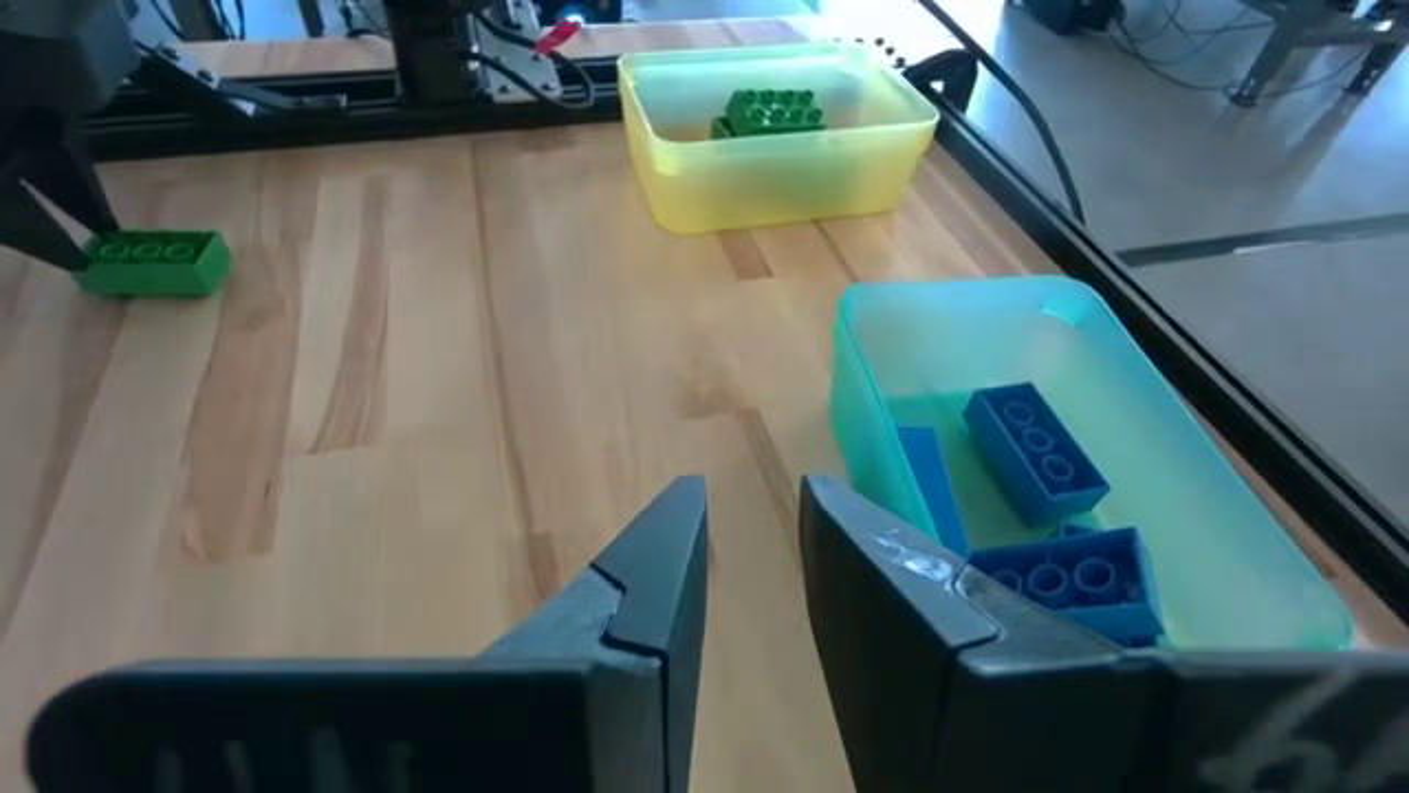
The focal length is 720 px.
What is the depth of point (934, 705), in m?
0.063
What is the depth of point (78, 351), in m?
0.355
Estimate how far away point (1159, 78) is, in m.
2.843
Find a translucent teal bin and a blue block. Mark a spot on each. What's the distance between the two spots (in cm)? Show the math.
Translucent teal bin: pixel (936, 340), depth ~ 34.5 cm
Blue block: pixel (1053, 485), depth ~ 30.8 cm
Gap in the image plane ~ 7.6 cm
Depth gap = 34.5 - 30.8 = 3.7 cm
Total distance = sqrt(gap in the image plane**2 + depth gap**2) = sqrt(7.6**2 + 3.7**2) = 8.5 cm
